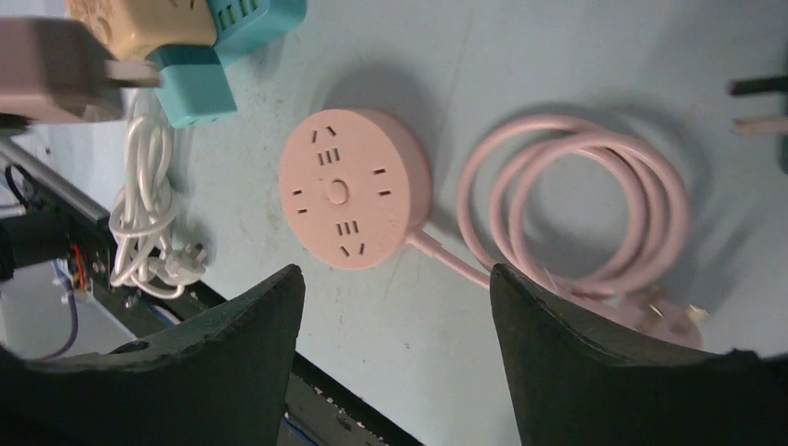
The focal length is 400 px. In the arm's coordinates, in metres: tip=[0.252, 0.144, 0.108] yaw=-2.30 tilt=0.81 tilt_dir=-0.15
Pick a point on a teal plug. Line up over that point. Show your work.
Teal plug: pixel (195, 95)
Where the gripper would land: (486, 217)
Gap right in the image ≈ -0.167 m
Gap up in the image ≈ 0.074 m
Image right, in the arm's axes = (cos(yaw), sin(yaw)) = (cos(-2.30), sin(-2.30)) = (-0.666, -0.746)
Image up, in the arm's axes = (-sin(yaw), cos(yaw)) = (0.746, -0.666)
Move = gap right × image right + gap up × image up = -0.167 × (-0.666, -0.746) + 0.074 × (0.746, -0.666) = (0.166, 0.075) m
Target = tip + move = (0.252, 0.144) + (0.166, 0.075) = (0.418, 0.219) m
Distance to move = √(0.166² + 0.075²) = 0.182 m
Lined up to begin with (within 0.02 m)? 0.182 ≥ 0.02, so no
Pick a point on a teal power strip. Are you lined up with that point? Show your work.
Teal power strip: pixel (253, 20)
Where the gripper would land: (486, 217)
Gap right in the image ≈ -0.141 m
Gap up in the image ≈ 0.118 m
Image right, in the arm's axes = (cos(yaw), sin(yaw)) = (cos(-2.30), sin(-2.30)) = (-0.666, -0.746)
Image up, in the arm's axes = (-sin(yaw), cos(yaw)) = (0.746, -0.666)
Move = gap right × image right + gap up × image up = -0.141 × (-0.666, -0.746) + 0.118 × (0.746, -0.666) = (0.182, 0.027) m
Target = tip + move = (0.252, 0.144) + (0.182, 0.027) = (0.434, 0.171) m
Distance to move = √(0.182² + 0.027²) = 0.184 m
Lined up (within 0.02 m)? 0.184 ≥ 0.02, so no
